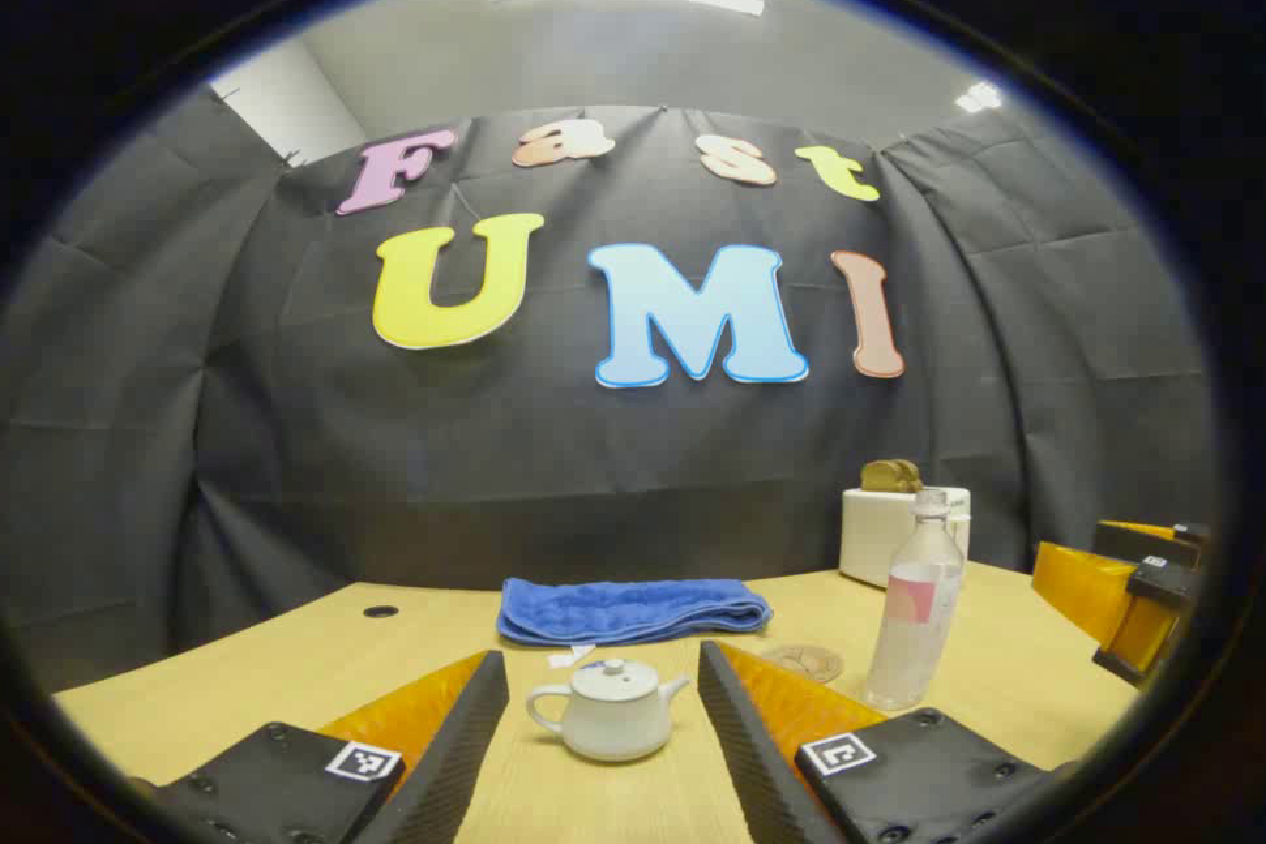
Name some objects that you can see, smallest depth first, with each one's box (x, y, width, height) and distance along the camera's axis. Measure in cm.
clear plastic bottle: [864, 489, 101, 223]; 22.3 cm
white teapot: [526, 659, 163, 103]; 23.6 cm
round wooden coaster: [764, 644, 79, 38]; 34.0 cm
blue towel: [497, 578, 276, 68]; 53.6 cm
white toaster: [839, 487, 132, 100]; 54.5 cm
colorful letter cutout: [830, 250, 76, 128]; 68.3 cm
colorful letter cutout: [589, 244, 220, 143]; 68.6 cm
colorful letter cutout: [373, 214, 171, 136]; 69.5 cm

